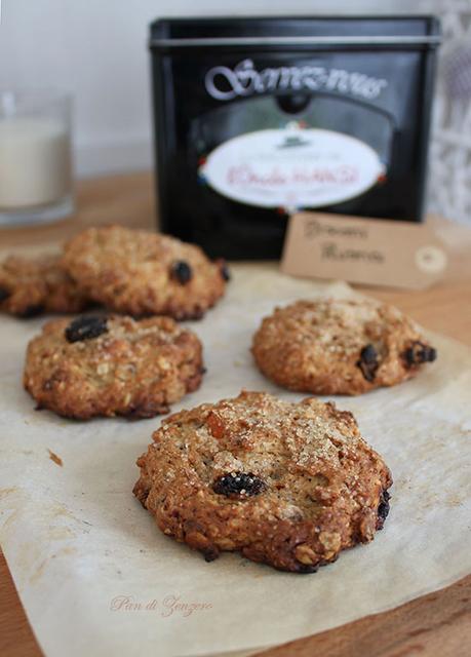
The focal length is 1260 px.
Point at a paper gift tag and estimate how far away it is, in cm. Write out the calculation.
Pixel: (363, 249)
Edges: (285, 241), (445, 260)
Apparent span = sqrt((445 - 285)^2 + (260 - 241)^2) = 161 px
True span ≈ 7.6 cm
Depth = focal length * true span / apparent span = 1260 * 7.6 / 161 = 59.5 cm
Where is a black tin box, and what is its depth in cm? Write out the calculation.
Pixel: (287, 123)
Edges: (156, 154), (431, 90)
Apparent span = sqrt((431 - 156)^2 + (154 - 90)^2) = 282 px
True span ≈ 13.2 cm
Depth = focal length * true span / apparent span = 1260 * 13.2 / 282 = 59.0 cm
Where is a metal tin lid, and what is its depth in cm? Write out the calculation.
Pixel: (296, 31)
Edges: (152, 33), (439, 31)
Apparent span = sqrt((439 - 152)^2 + (33 - 31)^2) = 287 px
True span ≈ 13.1 cm
Depth = focal length * true span / apparent span = 1260 * 13.1 / 287 = 57.5 cm
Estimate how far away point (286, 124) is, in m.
0.59
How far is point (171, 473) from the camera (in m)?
0.43
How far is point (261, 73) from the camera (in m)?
0.58
